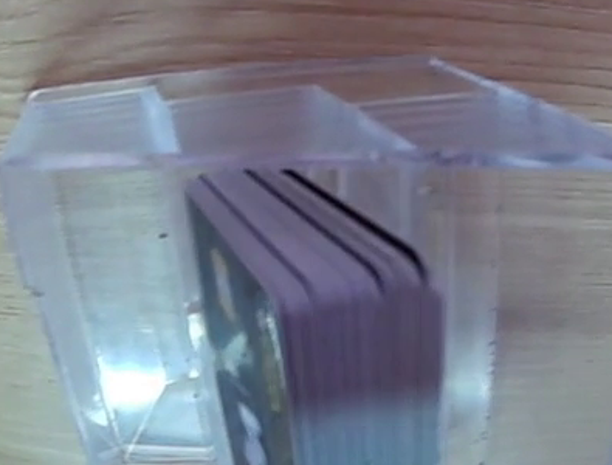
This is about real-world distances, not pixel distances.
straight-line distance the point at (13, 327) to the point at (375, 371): 12.3 cm.
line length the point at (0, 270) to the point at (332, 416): 11.3 cm.
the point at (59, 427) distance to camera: 17.9 cm.
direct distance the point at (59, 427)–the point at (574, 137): 16.1 cm.
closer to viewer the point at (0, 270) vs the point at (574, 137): The point at (574, 137).
